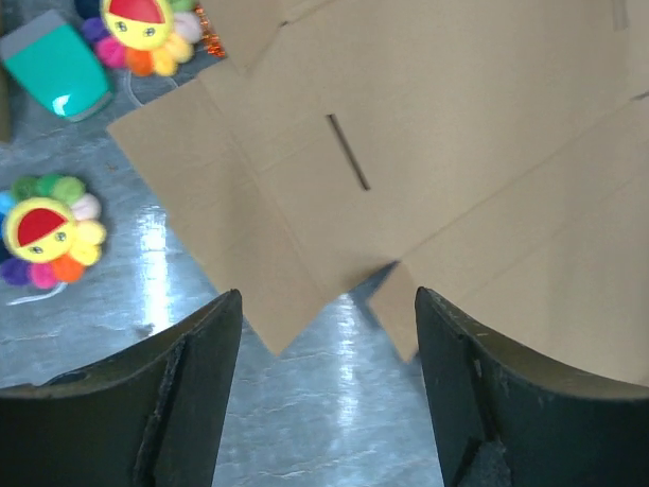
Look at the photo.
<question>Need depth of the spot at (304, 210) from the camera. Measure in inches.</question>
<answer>approx. 11.8 in</answer>
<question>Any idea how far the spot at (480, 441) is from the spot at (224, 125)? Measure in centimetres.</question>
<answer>approx. 25.4 cm</answer>
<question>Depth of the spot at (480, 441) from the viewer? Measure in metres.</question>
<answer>approx. 0.084 m</answer>
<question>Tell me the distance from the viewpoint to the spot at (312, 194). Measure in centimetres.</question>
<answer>approx. 30.1 cm</answer>
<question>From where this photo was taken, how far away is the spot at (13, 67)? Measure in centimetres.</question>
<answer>approx. 23.7 cm</answer>
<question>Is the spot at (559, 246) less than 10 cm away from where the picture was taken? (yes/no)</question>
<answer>no</answer>
